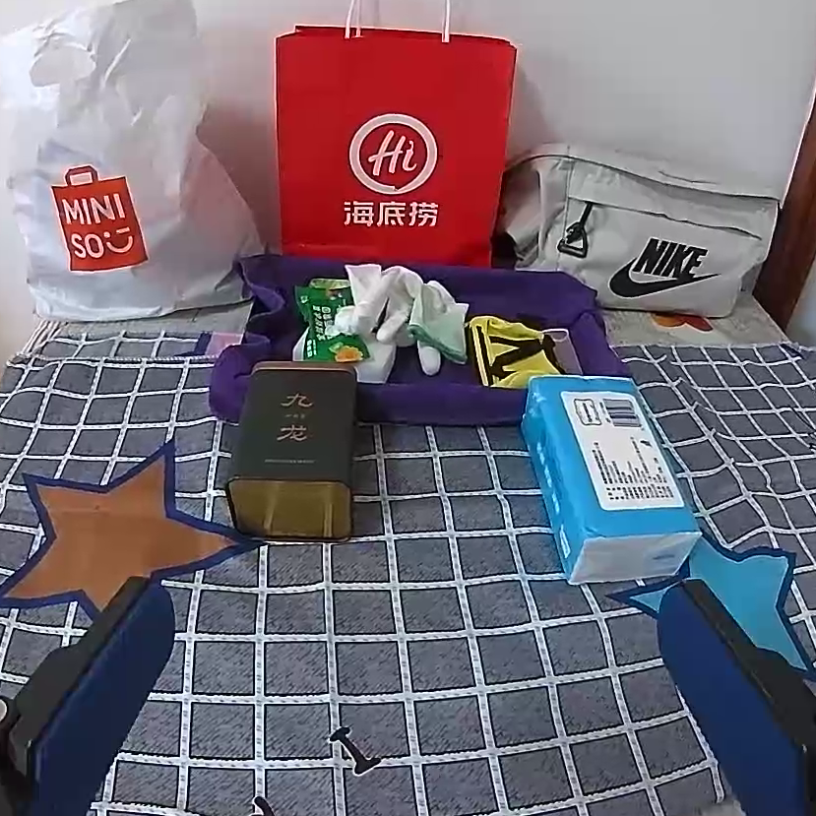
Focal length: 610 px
**Question:** The checked cloth at pixel (427, 666) is the target. Does the red paper bag at pixel (393, 145) need to go farther from the camera or closer to it to reach it? Answer with one word.
**Answer:** Closer

**Question:** Which direction, right or left, would a robot push the white Miniso bag at pixel (102, 174) to get it to the green packet?
**Answer:** Right

**Question:** Toward the blue tissue pack: must the white Miniso bag at pixel (102, 174) shift left or right in the frame?
**Answer:** Right

**Question:** Please say whether the checked cloth at pixel (427, 666) appears left or right of the grey Nike pouch at pixel (644, 233) in the photo.
**Answer:** Left

**Question:** Toward the white Miniso bag at pixel (102, 174), how far does the yellow-black pouch at pixel (511, 351) need to go in each camera direction: left/right, up/down, forward/back? Round it.
**Answer:** 35 centimeters left, then 15 centimeters up, then 10 centimeters back

**Question:** To end up at the red paper bag at pixel (393, 145), should the white Miniso bag at pixel (102, 174) be nudged left or right?
**Answer:** Right

